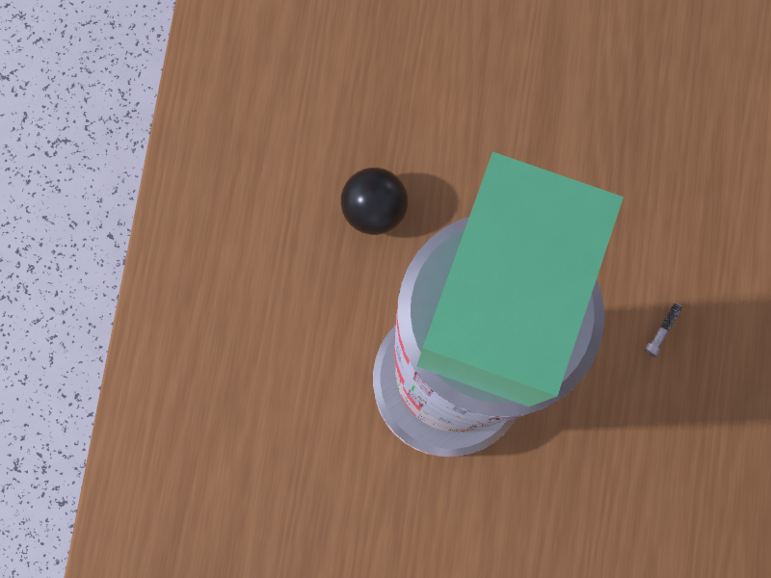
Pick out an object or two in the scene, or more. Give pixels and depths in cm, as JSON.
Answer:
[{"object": "bolt", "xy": [662, 331], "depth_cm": 59.5}, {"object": "block", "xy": [520, 282], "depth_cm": 27.0}]

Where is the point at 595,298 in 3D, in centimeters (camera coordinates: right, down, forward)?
(6.6, 0.3, 32.5)

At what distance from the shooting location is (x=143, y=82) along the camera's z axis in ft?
4.921

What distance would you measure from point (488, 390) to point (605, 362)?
0.303m

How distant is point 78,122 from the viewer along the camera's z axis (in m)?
1.490

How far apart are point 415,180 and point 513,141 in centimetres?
6.4

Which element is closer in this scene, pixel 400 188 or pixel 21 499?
pixel 400 188

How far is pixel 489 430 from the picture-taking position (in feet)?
1.834

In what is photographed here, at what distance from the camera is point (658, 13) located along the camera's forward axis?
63.6cm

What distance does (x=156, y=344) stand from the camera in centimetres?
60.2

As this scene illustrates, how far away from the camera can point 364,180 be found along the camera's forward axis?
58.0 centimetres

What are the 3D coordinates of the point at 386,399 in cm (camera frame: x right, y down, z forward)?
(0.1, 6.0, 56.2)

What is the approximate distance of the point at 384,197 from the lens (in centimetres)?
57.7

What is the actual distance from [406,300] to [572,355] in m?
0.055

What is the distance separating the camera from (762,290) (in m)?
0.607

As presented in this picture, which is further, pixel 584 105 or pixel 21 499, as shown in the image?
pixel 21 499

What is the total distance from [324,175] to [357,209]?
5.0 cm

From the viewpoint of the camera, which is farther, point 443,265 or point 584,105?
point 584,105
